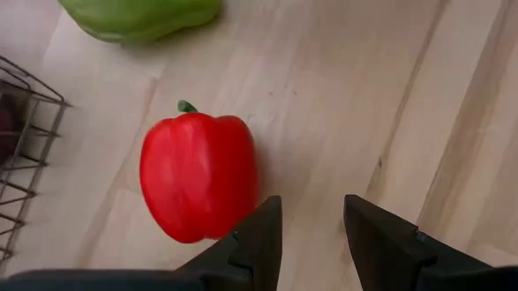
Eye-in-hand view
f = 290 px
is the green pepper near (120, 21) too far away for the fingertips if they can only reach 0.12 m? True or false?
True
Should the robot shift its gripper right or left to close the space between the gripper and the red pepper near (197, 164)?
Left
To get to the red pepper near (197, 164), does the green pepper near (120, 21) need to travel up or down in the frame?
Down
